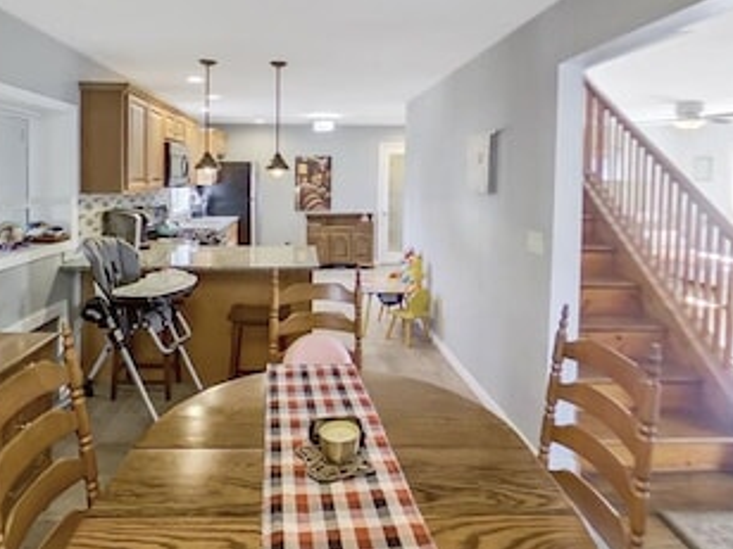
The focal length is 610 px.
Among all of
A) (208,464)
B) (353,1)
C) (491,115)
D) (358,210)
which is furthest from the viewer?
(358,210)

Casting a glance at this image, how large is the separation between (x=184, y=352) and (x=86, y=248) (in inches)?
43.1

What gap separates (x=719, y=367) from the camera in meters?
4.13

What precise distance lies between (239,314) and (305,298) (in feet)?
5.72

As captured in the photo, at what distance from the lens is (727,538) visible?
3199mm

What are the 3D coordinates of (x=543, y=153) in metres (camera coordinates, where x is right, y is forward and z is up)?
(0.92, 3.62, 0.69)

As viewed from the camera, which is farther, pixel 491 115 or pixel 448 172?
pixel 448 172

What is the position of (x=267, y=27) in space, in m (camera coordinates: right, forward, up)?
(-0.60, 3.48, 1.48)

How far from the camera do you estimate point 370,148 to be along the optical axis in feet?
34.7

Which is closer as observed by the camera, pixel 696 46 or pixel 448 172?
pixel 696 46

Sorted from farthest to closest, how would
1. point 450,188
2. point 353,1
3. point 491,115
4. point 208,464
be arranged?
point 450,188 > point 491,115 > point 353,1 > point 208,464

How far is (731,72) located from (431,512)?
18.6 feet

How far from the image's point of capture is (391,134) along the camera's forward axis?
10627mm

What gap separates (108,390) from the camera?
164 inches

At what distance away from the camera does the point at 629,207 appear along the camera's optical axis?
4.84 m

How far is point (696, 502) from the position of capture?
11.5 feet

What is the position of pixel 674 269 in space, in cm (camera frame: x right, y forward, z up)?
(187, 448, 8)

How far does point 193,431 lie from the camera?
171cm

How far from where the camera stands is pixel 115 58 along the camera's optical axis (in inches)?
165

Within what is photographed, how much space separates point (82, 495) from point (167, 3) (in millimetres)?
2505

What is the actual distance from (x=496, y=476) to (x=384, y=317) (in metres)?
5.49

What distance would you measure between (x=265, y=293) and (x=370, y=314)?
290 cm
